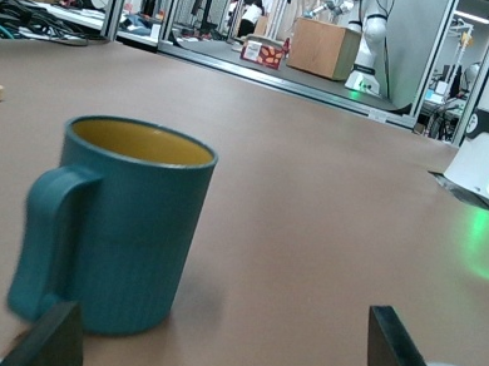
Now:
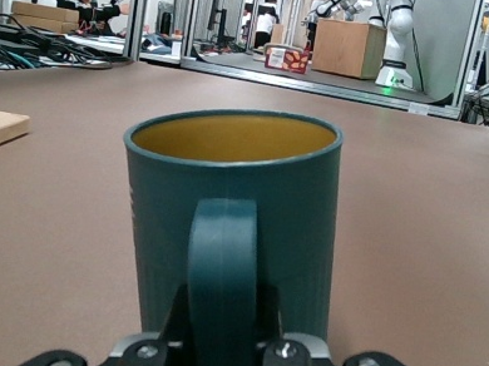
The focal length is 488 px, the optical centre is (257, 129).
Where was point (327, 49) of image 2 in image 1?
[304, 48]
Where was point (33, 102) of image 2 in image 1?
[8, 72]
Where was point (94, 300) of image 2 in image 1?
hidden
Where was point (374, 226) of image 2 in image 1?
[273, 206]
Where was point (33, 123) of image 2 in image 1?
[6, 92]
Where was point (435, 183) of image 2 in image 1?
[348, 181]
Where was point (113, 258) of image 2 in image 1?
hidden
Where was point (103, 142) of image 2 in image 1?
[65, 115]
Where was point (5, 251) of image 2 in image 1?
out of view
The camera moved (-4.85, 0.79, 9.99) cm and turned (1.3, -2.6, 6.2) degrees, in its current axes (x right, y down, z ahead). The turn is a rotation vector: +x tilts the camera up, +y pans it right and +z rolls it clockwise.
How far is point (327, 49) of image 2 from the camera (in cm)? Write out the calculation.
Same point in image 1: (304, 48)
Lens distortion: small
Without the rotation = (304, 48) rotated by (-1.3, 2.6, -6.2) degrees = (318, 53)
Disparity in x = 318 - 327 = -9 px, too small to triangulate
Depth ≈ 300.1 cm
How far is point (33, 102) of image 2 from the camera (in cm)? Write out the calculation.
Same point in image 1: (8, 72)
Lens distortion: small
Without the rotation = (8, 72) rotated by (-1.3, 2.6, -6.2) degrees = (32, 110)
Disparity in y = 110 - 102 = 8 px, too small to triangulate
Depth ≈ 66.4 cm
